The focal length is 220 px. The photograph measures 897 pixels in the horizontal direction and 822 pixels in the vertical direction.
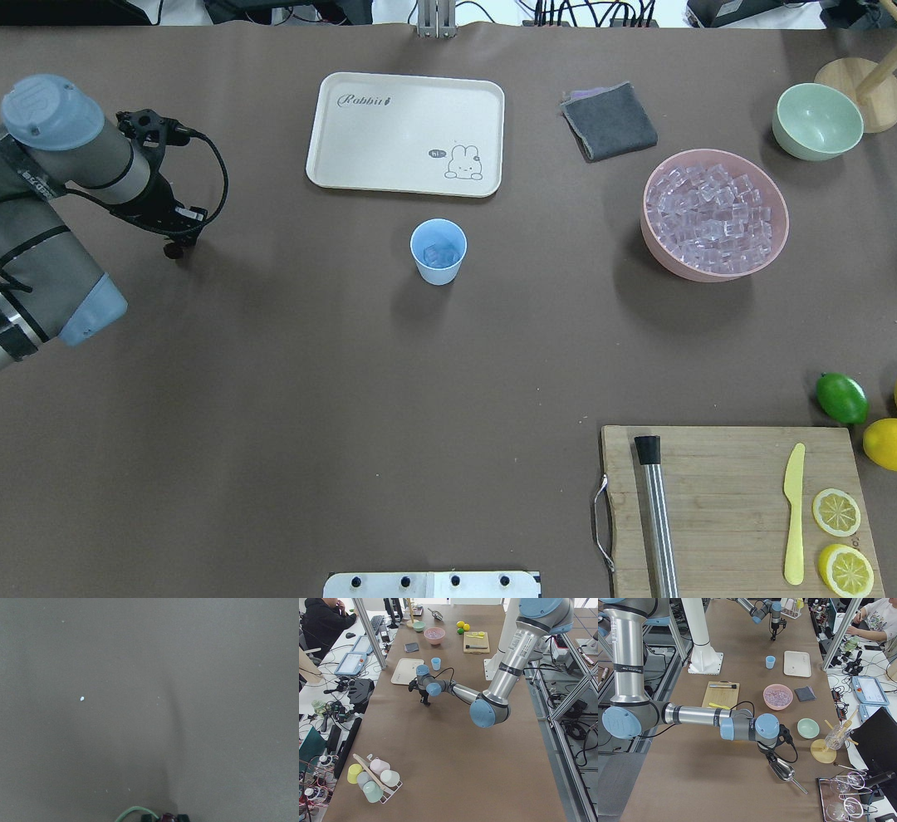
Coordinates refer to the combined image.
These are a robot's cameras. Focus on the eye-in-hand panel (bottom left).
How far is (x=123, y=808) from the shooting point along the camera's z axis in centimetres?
16.1

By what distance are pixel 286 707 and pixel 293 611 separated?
76 millimetres

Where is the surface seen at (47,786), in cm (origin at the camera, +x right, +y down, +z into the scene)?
(-7.6, 5.6, 16.2)

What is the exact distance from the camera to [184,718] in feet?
0.54

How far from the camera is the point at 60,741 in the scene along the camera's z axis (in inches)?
6.42

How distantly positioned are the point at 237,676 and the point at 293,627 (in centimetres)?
5.9

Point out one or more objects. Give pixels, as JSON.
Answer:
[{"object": "cherries", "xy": [168, 817]}]

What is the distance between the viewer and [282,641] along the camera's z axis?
0.549 feet

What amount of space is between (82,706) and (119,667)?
1.60 inches

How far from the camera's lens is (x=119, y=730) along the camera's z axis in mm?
163

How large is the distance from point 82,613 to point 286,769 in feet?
0.64

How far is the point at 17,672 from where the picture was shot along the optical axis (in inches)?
6.52

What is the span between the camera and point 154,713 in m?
0.16

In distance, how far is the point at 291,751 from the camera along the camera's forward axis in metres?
0.16

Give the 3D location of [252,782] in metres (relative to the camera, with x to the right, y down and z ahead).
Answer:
(0.077, 0.053, 0.162)
